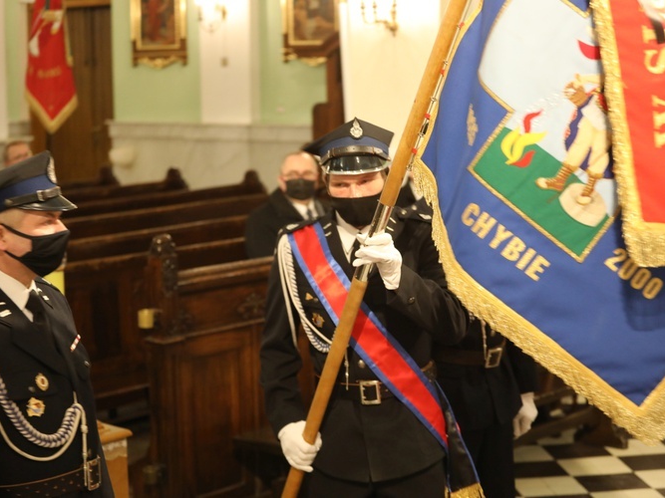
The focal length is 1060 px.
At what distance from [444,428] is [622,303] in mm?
710

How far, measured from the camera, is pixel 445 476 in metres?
2.93

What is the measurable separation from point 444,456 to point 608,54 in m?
1.18

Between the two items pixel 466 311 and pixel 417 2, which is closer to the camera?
pixel 466 311

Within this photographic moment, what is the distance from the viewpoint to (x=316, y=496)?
288cm

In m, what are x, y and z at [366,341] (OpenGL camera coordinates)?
(0.09, -0.25, -2.83)

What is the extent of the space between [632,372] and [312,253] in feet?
3.08

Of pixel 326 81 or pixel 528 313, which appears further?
pixel 326 81

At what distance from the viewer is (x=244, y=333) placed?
4.84 meters

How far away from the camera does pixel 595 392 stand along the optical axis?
2488 mm

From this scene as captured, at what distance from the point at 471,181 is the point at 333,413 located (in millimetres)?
746

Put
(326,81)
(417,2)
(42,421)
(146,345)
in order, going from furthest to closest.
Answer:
1. (326,81)
2. (417,2)
3. (146,345)
4. (42,421)

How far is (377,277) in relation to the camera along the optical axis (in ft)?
9.35

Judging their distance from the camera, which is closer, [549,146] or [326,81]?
[549,146]

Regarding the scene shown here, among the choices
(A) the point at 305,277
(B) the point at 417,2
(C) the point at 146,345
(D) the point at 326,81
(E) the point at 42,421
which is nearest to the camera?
(E) the point at 42,421

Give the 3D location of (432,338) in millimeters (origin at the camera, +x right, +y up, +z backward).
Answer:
(289, -259, -3078)

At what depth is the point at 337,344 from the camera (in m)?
2.70

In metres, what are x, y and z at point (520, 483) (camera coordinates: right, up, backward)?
(0.94, -1.17, -5.27)

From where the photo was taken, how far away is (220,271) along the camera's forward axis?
4.77m

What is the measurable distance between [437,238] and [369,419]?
54cm

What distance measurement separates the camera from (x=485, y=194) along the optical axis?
8.48 ft

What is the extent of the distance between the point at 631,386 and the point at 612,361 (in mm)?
74

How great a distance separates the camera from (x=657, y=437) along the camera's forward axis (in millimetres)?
2467
